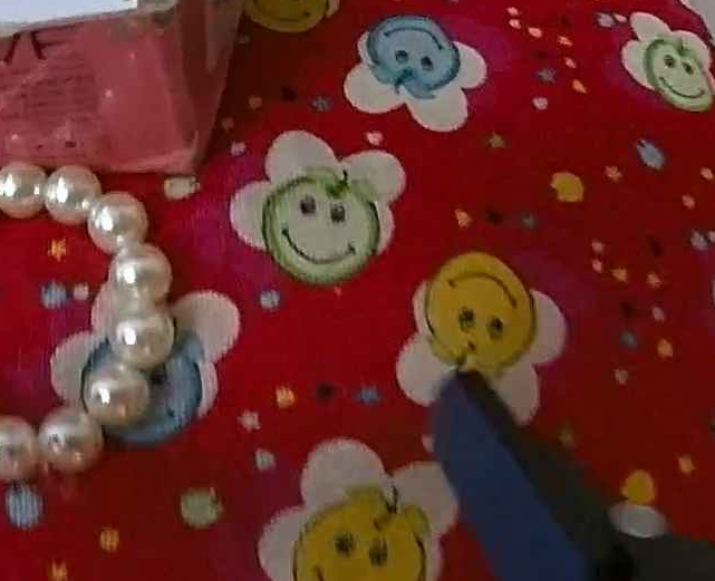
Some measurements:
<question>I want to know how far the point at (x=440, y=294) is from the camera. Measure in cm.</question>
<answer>15.7 cm.</answer>
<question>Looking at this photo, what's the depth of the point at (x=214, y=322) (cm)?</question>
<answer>14.8 cm.</answer>
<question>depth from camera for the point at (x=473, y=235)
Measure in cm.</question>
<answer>16.4 cm.</answer>
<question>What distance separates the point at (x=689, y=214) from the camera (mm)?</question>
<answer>175 mm.</answer>
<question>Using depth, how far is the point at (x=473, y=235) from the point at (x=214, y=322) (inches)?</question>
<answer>2.5 in.</answer>
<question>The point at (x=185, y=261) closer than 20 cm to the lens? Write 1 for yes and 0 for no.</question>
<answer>1</answer>
